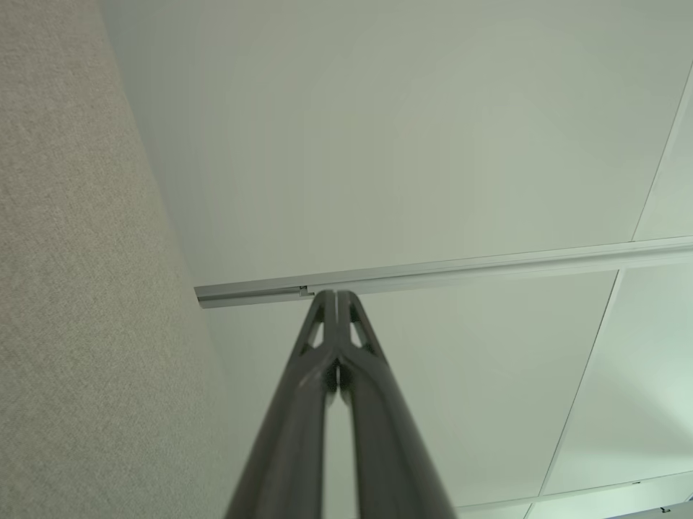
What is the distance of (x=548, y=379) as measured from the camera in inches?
40.80

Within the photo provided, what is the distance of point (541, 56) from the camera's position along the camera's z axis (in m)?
0.635

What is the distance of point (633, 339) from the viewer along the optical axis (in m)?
0.990

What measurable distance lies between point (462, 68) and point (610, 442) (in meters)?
1.394

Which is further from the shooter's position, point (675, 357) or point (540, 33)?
point (675, 357)

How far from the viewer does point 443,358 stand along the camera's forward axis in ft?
3.122

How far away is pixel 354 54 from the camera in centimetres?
60.5

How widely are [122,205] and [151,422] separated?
0.599ft

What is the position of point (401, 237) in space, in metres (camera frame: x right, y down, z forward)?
(0.122, -0.049, 0.775)

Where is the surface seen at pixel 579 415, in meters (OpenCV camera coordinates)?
(0.775, 0.519, 1.130)

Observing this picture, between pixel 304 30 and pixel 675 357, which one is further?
pixel 675 357

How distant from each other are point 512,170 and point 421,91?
253 millimetres

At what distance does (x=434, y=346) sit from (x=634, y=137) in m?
0.639

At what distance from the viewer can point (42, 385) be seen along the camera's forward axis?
0.594 ft

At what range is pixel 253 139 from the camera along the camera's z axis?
648mm

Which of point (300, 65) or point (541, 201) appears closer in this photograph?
point (300, 65)

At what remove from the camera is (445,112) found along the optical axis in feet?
2.182

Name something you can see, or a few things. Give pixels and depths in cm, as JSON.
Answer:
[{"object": "metal rail", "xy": [495, 263], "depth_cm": 82.6}]
